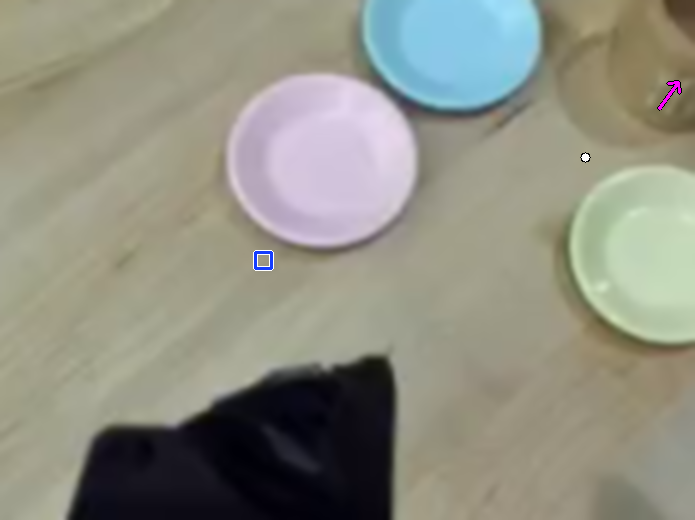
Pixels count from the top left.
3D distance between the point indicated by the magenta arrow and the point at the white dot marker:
5.2 cm
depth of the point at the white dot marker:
47.9 cm
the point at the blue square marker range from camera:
45.5 cm
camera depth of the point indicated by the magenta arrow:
45.1 cm
